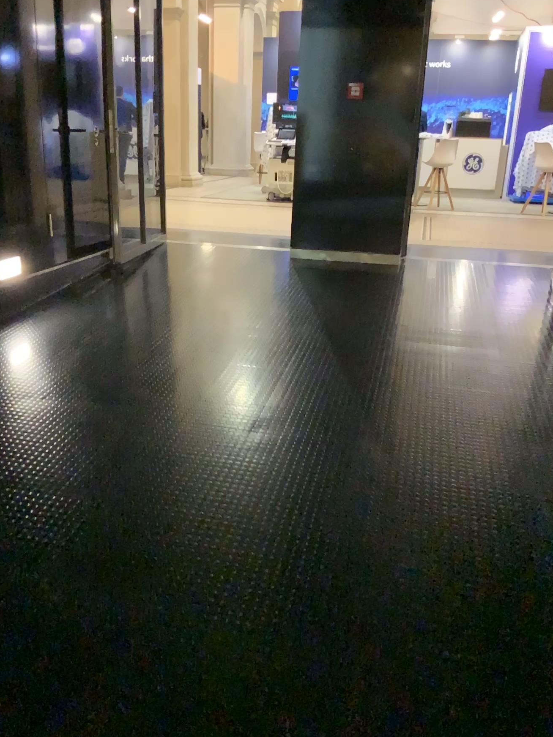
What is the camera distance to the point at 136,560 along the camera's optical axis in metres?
2.26

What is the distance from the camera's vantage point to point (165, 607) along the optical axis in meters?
2.07

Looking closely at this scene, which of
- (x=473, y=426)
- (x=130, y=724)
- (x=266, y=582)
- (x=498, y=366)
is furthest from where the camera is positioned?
(x=498, y=366)

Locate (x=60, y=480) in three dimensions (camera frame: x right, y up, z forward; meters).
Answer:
(-0.86, -0.45, 2.69)

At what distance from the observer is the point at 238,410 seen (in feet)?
10.8

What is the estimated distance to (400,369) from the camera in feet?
12.4

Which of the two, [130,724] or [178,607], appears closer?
[130,724]

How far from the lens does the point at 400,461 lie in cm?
289

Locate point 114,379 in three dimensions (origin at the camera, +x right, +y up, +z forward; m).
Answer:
(-0.86, -0.06, 3.59)

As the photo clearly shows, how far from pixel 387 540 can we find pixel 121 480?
3.50ft

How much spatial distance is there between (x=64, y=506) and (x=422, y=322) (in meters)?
2.79

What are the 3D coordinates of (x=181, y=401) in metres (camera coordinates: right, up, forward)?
(-0.47, -0.16, 3.37)

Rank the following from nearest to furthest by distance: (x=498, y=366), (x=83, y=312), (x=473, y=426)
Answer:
(x=473, y=426), (x=498, y=366), (x=83, y=312)

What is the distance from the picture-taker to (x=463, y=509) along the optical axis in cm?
259

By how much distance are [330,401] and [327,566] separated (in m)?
1.25

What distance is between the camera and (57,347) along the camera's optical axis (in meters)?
3.99

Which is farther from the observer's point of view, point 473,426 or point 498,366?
point 498,366

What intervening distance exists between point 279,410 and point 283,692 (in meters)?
1.65

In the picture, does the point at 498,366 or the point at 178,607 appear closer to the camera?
the point at 178,607

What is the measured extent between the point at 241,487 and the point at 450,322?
7.84 feet

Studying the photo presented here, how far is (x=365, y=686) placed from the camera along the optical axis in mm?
1807

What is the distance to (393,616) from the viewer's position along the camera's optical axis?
6.74ft

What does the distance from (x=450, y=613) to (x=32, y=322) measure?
3.30 metres
